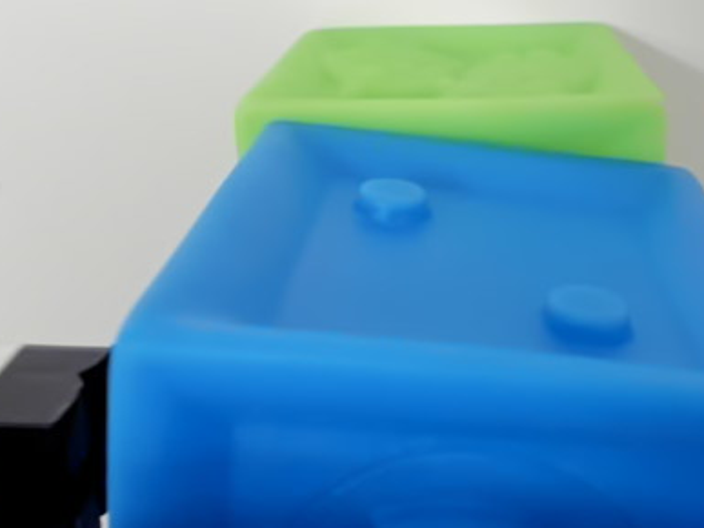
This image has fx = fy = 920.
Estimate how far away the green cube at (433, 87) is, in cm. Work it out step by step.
Real size: about 5.3 cm
Edges: (258, 84), (659, 93)
Size in pixels = sqrt((659 - 258)^2 + (93 - 84)^2) = 401 px
Depth = focal length * real size / size in pixels = 920 * 5.3 / 401 = 12.2 cm
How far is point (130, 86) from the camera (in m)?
0.164
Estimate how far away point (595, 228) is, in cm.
9.6
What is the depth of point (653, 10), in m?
0.160
